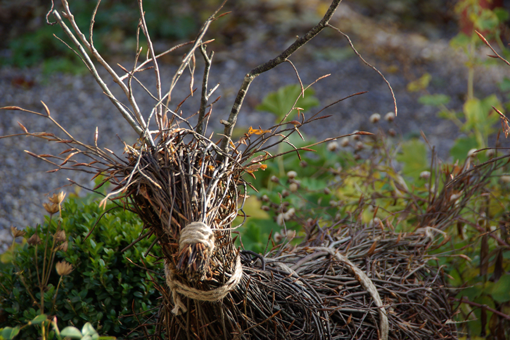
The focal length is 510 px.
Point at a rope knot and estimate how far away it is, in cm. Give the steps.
Pixel: (197, 236)
Opposite edges: (180, 234), (213, 237)
Span in the image = √((213 - 180)² + (237 - 234)²) = 33 px
True span ≈ 5.6 cm
Depth = focal length × true span / span in the image = 510 × 5.6 / 33 = 86.5 cm
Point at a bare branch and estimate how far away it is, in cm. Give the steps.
Pixel: (366, 63)
Opposite edges: (328, 23), (395, 116)
Span in the image = √((395 - 328)² + (116 - 23)²) = 115 px
True span ≈ 21.3 cm
Depth = focal length × true span / span in the image = 510 × 21.3 / 115 = 94.5 cm
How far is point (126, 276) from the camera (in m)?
1.356
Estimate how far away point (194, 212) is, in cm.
90.8
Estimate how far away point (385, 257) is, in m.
1.348
